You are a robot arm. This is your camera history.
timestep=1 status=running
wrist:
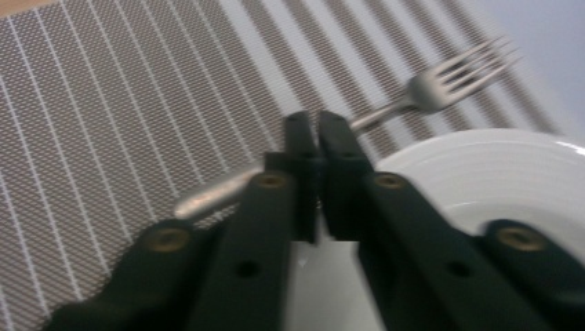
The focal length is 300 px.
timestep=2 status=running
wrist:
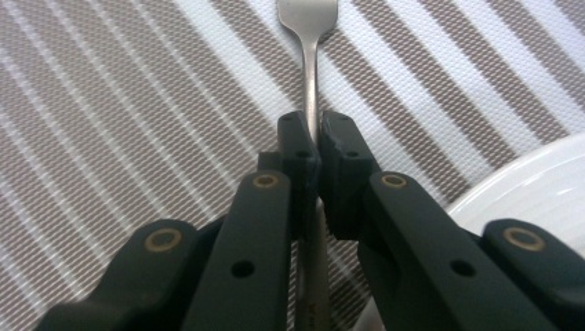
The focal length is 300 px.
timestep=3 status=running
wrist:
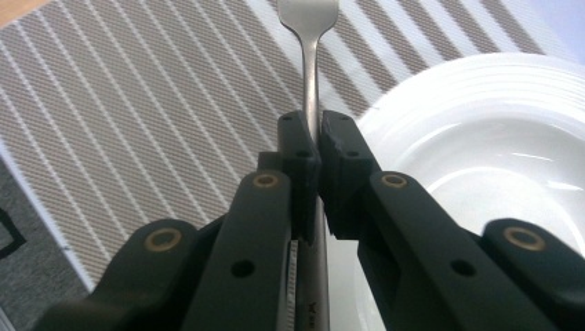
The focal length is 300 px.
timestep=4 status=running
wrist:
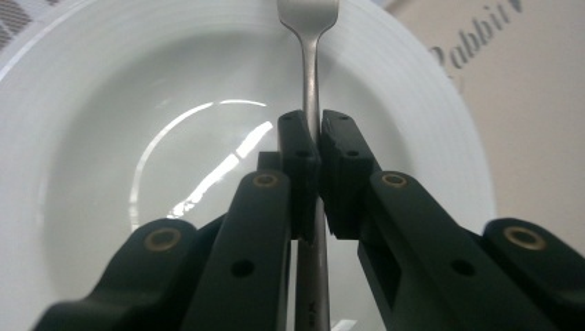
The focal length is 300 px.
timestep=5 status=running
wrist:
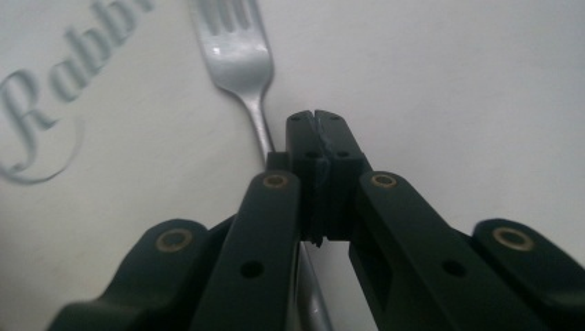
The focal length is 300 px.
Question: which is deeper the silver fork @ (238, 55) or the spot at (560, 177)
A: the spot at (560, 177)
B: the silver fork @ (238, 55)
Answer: A

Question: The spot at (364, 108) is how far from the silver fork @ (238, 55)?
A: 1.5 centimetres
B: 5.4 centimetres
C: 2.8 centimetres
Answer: B

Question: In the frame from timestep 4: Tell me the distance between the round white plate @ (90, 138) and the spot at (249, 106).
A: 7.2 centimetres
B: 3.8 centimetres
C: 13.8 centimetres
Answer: A

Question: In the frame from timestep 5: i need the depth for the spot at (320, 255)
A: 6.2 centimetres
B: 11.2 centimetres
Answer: B

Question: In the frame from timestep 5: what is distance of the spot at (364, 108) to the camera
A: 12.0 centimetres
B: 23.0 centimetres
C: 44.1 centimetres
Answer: A

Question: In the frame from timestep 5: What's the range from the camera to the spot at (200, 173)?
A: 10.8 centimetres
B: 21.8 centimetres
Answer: A

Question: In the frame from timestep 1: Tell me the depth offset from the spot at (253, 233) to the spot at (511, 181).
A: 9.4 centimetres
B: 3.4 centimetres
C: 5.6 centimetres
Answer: C

